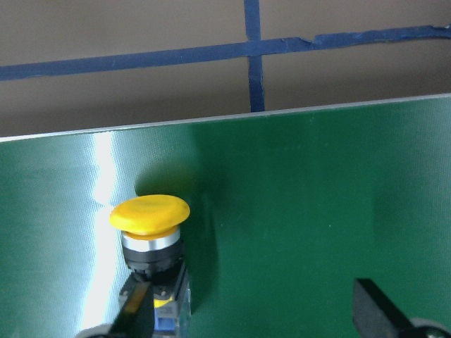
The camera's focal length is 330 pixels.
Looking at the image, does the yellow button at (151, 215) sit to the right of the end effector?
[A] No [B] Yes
A

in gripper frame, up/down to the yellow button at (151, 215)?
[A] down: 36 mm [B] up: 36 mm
B

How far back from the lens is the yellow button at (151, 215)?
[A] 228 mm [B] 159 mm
B

